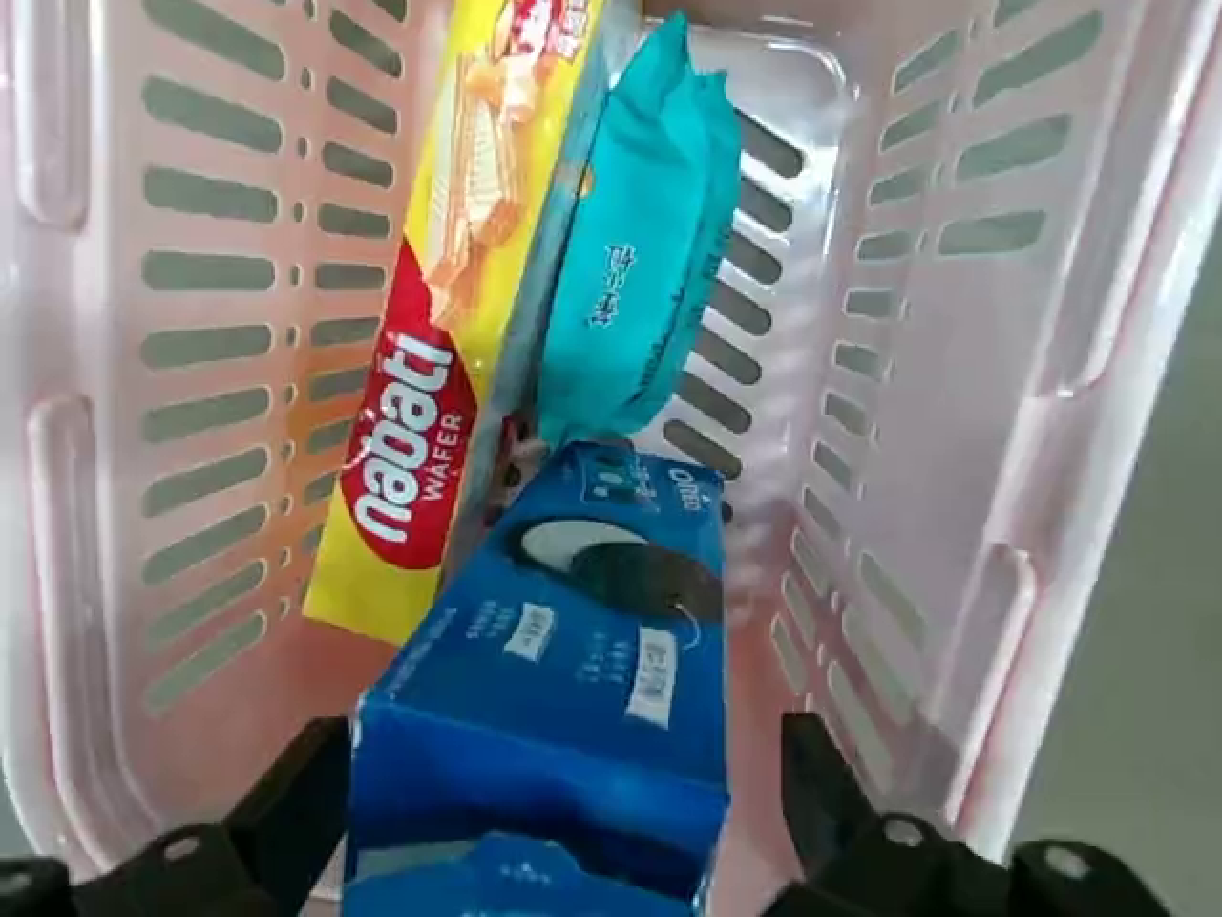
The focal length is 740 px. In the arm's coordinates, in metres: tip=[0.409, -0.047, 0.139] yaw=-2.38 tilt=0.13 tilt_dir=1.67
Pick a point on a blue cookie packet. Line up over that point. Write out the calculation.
Blue cookie packet: pixel (556, 726)
Where the gripper would land: (573, 720)
Offset right in the image ≈ 0.003 m
Offset up in the image ≈ 0.022 m
Image right, in the arm's axes = (cos(yaw), sin(yaw)) = (cos(-2.38), sin(-2.38)) = (-0.724, -0.690)
Image up, in the arm's axes = (-sin(yaw), cos(yaw)) = (0.690, -0.724)
Move = offset right × image right + offset up × image up = 0.003 × (-0.724, -0.690) + 0.022 × (0.690, -0.724) = (0.013, -0.018) m
Goal = tip + move = (0.409, -0.047) + (0.013, -0.018) = (0.422, -0.065) m
Length of the move = √(0.013² + (-0.018)²) = 0.022 m
Lined up before the move (within 0.02 m)? 0.022 ≥ 0.02, so no
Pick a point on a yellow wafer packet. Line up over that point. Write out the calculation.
Yellow wafer packet: pixel (449, 363)
Where the gripper would land: (573, 720)
Offset right in the image ≈ -0.034 m
Offset up in the image ≈ 0.071 m
Image right, in the arm's axes = (cos(yaw), sin(yaw)) = (cos(-2.38), sin(-2.38)) = (-0.724, -0.690)
Image up, in the arm's axes = (-sin(yaw), cos(yaw)) = (0.690, -0.724)
Move = offset right × image right + offset up × image up = -0.034 × (-0.724, -0.690) + 0.071 × (0.690, -0.724) = (0.074, -0.028) m
Goal = tip + move = (0.409, -0.047) + (0.074, -0.028) = (0.483, -0.075) m
Length of the move = √(0.074² + (-0.028)²) = 0.079 m
Lined up before the move (within 0.02 m)? 0.079 ≥ 0.02, so no
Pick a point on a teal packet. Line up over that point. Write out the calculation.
Teal packet: pixel (640, 266)
Where the gripper would land: (573, 720)
Offset right in the image ≈ 0.010 m
Offset up in the image ≈ 0.096 m
Image right, in the arm's axes = (cos(yaw), sin(yaw)) = (cos(-2.38), sin(-2.38)) = (-0.724, -0.690)
Image up, in the arm's axes = (-sin(yaw), cos(yaw)) = (0.690, -0.724)
Move = offset right × image right + offset up × image up = 0.010 × (-0.724, -0.690) + 0.096 × (0.690, -0.724) = (0.059, -0.076) m
Goal = tip + move = (0.409, -0.047) + (0.059, -0.076) = (0.468, -0.123) m
Length of the move = √(0.059² + (-0.076)²) = 0.096 m
Lined up before the move (within 0.02 m)? 0.096 ≥ 0.02, so no
